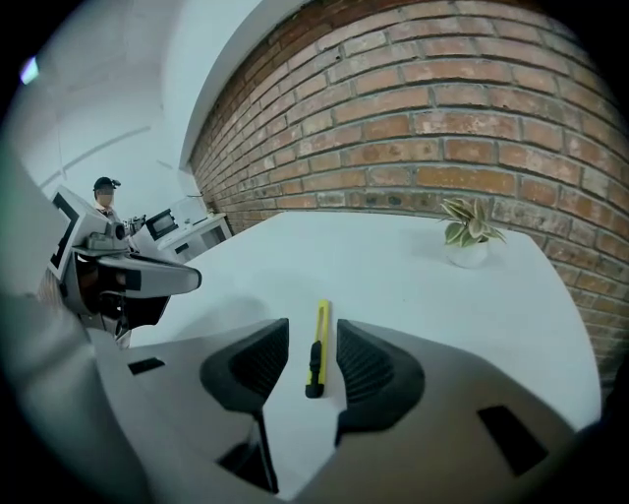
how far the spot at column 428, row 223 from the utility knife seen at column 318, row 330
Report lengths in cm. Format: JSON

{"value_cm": 31.0}

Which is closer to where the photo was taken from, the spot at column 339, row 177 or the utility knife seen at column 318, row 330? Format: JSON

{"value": "utility knife seen at column 318, row 330"}

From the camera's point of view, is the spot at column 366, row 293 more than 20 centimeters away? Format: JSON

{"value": false}

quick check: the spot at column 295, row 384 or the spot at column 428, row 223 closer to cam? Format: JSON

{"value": "spot at column 295, row 384"}

